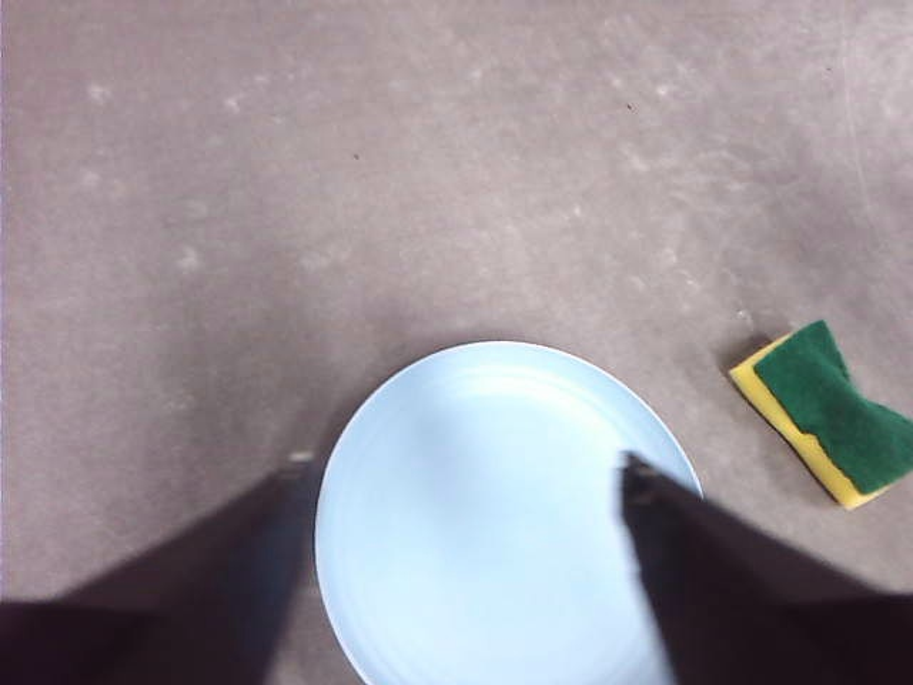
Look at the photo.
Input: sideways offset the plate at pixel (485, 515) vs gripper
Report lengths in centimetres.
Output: 0.8 cm to the right.
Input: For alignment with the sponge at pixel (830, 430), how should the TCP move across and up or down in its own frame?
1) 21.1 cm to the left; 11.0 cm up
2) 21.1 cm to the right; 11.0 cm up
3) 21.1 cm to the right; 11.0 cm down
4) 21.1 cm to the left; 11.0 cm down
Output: 3
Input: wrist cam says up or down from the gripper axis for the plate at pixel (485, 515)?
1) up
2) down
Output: 2
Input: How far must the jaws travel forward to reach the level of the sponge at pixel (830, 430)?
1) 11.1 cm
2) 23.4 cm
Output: 2
